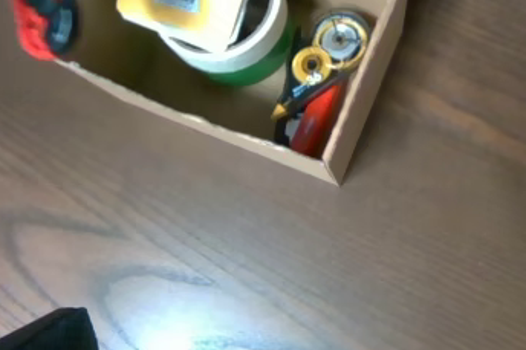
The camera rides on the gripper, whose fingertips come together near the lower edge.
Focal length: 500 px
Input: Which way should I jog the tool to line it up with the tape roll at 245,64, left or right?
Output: Left.
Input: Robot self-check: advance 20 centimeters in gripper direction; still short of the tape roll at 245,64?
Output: Yep.
